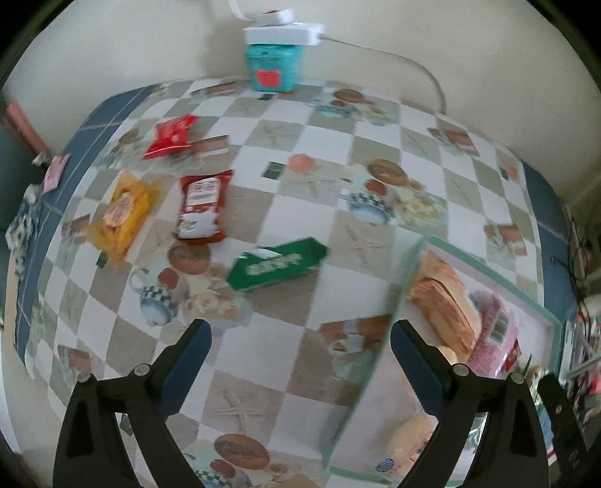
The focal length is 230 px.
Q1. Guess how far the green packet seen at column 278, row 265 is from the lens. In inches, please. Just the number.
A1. 6.7

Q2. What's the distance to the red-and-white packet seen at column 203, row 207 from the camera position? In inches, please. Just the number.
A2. 8.1

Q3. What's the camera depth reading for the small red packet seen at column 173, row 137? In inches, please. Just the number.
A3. 9.0

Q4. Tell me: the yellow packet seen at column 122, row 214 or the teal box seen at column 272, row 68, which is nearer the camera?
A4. yellow packet

